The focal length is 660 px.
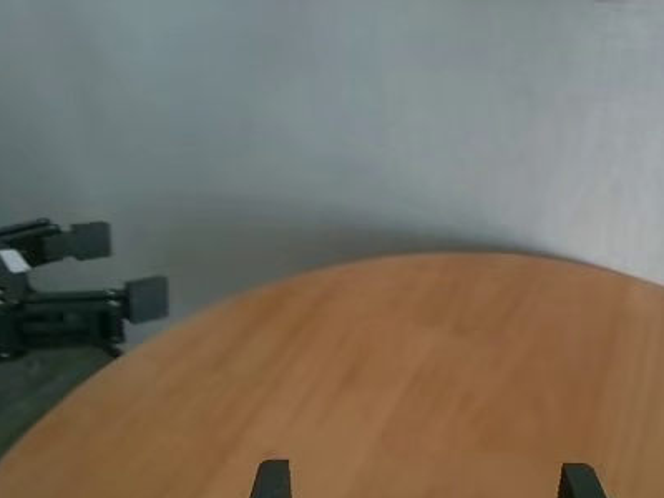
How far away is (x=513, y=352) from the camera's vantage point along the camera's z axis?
45.5 cm

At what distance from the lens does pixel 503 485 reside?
366mm

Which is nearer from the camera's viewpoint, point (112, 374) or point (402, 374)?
point (402, 374)

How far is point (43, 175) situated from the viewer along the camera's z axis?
1347mm

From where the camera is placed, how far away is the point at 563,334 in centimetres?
46.1

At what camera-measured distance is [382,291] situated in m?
0.540

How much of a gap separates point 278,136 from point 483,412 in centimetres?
43.0

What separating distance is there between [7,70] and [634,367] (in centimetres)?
115.0

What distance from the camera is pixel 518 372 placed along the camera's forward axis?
1.439ft

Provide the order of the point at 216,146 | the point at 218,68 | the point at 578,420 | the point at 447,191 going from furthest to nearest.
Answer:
the point at 216,146, the point at 218,68, the point at 447,191, the point at 578,420

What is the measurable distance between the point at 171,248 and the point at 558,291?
0.730m

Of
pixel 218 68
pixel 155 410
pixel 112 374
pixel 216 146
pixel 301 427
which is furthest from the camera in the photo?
pixel 216 146

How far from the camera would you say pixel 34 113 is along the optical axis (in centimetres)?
120.9

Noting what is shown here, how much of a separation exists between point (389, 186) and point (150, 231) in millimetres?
589

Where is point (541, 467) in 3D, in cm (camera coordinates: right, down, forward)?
(12.5, 12.9, 37.1)

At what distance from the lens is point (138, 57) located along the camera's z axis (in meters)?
0.863

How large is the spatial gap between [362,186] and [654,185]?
0.988ft

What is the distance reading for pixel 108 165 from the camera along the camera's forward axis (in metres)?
1.102

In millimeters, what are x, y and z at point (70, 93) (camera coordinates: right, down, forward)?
(-400, -236, 1062)

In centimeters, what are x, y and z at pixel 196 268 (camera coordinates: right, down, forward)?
(-21.3, 3.2, 106.2)

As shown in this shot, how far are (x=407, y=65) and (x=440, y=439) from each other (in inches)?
12.52

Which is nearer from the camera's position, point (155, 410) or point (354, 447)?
point (354, 447)

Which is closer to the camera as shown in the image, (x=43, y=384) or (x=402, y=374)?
(x=402, y=374)
